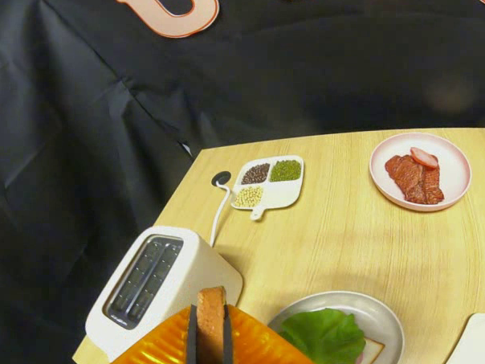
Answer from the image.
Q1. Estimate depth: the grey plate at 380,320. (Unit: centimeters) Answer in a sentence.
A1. The distance between the lens and the grey plate at 380,320 is 25.7 centimeters.

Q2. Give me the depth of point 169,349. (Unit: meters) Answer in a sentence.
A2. Point 169,349 has a depth from the camera of 0.085 meters.

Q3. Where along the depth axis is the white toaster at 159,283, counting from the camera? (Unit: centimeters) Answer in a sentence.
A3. The white toaster at 159,283 is at a depth of 27.5 centimeters.

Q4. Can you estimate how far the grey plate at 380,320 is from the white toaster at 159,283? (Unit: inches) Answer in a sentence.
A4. Going straight from the white toaster at 159,283 to the grey plate at 380,320 covers 11.2 inches.

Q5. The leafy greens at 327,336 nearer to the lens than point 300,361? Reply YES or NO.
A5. NO

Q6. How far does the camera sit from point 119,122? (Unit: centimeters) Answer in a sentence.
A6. The distance from the camera to point 119,122 is 87.7 centimeters.

